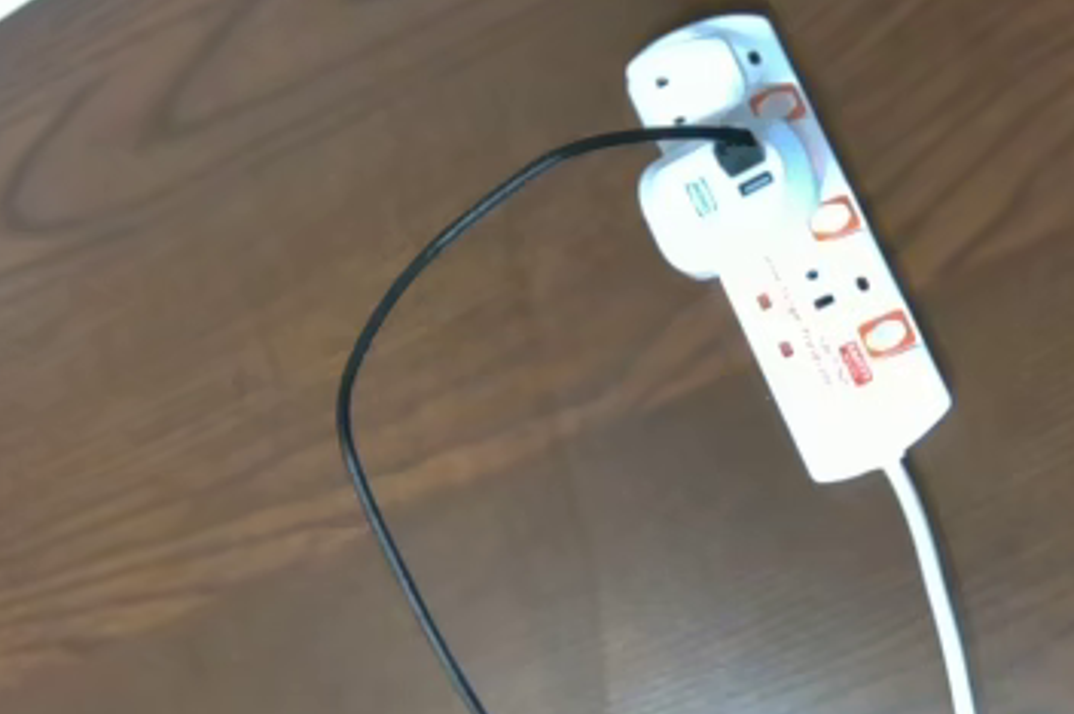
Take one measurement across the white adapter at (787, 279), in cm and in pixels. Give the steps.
Actual span ≈ 20.5 cm
Edges: (666, 36), (881, 468)
Apparent span = √((881 − 666)² + (468 − 36)²) = 483 px
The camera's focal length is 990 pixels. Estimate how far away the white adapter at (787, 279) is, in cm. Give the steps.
Depth = focal length × actual span ÷ apparent span = 990 × 20.5 ÷ 483 = 42.0 cm
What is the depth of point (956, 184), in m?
0.423
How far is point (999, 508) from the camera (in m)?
0.417
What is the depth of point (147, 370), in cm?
52.5
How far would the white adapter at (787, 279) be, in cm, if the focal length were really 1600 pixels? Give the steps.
Depth = focal length × actual span ÷ apparent span = 1600 × 20.5 ÷ 483 = 67.9 cm
